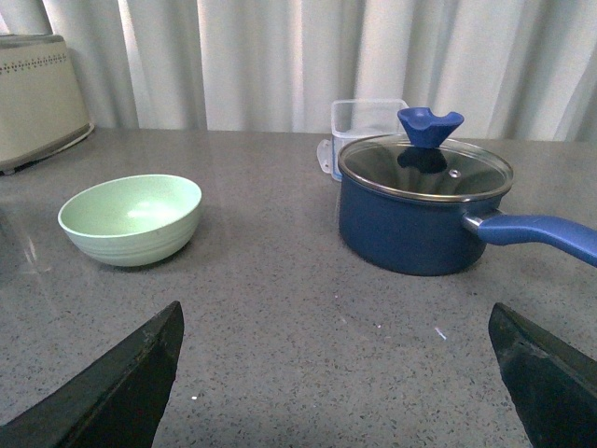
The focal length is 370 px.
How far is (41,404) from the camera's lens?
6.4 cm

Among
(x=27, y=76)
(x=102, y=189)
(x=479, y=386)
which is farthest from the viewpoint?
(x=27, y=76)

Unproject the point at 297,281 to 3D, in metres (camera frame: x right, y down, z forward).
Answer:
(-0.002, 0.051, 0.360)

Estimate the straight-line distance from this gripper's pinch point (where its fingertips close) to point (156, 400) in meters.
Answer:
0.047

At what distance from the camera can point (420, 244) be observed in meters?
0.343

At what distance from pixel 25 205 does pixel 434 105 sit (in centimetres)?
72.1

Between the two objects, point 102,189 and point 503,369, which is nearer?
point 503,369

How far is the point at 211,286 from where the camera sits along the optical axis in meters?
0.353

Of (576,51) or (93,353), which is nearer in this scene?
(93,353)

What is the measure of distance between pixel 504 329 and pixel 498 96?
76.8 centimetres

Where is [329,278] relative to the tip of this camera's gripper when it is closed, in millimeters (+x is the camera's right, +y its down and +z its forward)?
(22, 26, 263)

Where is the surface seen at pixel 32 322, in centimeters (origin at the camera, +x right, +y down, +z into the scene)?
(-22.6, 8.0, 31.2)

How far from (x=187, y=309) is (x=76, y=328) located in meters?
0.091

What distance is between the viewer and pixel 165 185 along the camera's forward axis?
434 millimetres

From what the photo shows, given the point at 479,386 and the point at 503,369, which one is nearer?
the point at 503,369

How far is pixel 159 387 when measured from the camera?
86 mm

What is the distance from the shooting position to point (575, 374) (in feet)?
0.238

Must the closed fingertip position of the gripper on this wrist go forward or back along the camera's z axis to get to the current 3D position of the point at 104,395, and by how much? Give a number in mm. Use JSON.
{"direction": "back", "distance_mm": 34}

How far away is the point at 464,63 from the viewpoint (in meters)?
0.680

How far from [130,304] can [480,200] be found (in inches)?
12.61

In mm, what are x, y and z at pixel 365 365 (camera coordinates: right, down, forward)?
(49, 101, 275)

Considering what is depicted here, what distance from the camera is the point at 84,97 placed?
0.775 m

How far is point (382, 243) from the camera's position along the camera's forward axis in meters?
0.361

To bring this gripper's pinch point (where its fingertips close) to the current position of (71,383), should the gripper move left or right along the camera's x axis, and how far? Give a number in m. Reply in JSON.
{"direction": "left", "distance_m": 0.050}

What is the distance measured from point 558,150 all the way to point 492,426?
0.640m

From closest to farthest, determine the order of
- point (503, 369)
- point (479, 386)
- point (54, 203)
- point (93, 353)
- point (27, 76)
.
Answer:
1. point (503, 369)
2. point (479, 386)
3. point (93, 353)
4. point (54, 203)
5. point (27, 76)

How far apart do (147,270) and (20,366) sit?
12.9 centimetres
